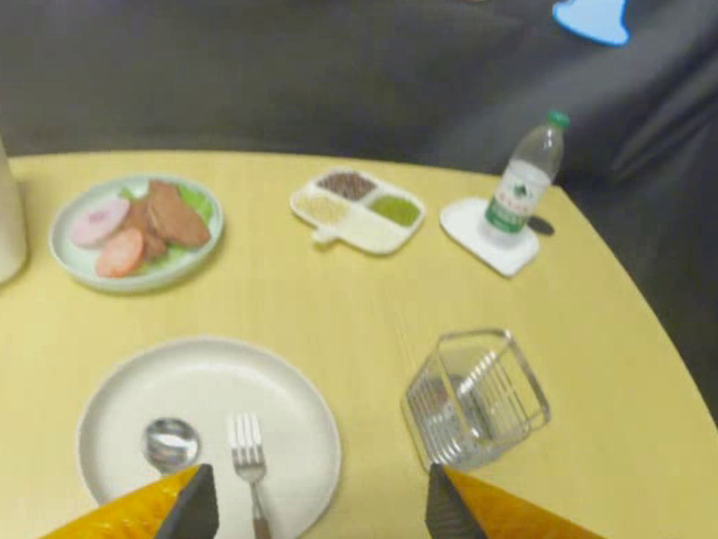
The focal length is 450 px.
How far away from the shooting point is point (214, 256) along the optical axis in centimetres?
48.5

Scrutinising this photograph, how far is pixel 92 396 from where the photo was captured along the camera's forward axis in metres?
0.290

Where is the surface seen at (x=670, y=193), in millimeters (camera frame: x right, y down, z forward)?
(787, -240, 923)

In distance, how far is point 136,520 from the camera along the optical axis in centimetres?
9.0

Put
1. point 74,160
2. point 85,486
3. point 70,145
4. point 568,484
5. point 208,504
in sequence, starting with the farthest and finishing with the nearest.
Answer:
point 70,145 > point 74,160 > point 568,484 > point 85,486 > point 208,504

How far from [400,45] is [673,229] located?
2.700 ft

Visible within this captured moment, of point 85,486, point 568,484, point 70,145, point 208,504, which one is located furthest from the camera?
point 70,145

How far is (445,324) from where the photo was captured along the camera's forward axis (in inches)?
18.77

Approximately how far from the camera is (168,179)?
0.538 metres

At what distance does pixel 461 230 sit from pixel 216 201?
0.332 meters

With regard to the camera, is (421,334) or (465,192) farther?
(465,192)

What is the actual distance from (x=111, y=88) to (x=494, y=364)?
2.424 ft

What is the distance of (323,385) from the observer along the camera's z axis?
0.385 m

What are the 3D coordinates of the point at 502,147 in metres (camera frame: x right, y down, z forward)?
(0.289, -0.287, 0.844)

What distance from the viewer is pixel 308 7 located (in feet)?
1.914

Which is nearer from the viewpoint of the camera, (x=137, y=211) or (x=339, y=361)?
(x=339, y=361)

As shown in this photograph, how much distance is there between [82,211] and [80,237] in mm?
56

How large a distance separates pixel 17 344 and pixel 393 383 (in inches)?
14.65

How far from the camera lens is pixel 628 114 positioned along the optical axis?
80.1cm

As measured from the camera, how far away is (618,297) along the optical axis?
58.8 centimetres

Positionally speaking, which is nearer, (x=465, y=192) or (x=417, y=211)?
(x=417, y=211)

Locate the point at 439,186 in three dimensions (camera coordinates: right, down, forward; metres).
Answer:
(0.134, -0.160, 0.730)

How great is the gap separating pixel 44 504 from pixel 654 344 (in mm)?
723
